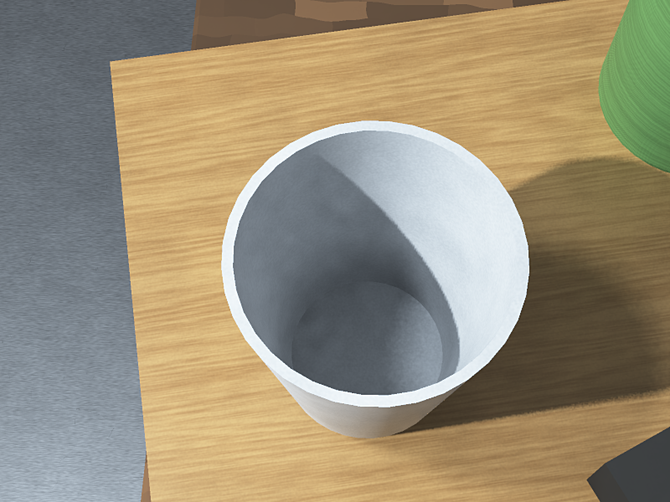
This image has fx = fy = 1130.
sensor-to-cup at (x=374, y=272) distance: 38.0 cm
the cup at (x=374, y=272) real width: 8.0 cm
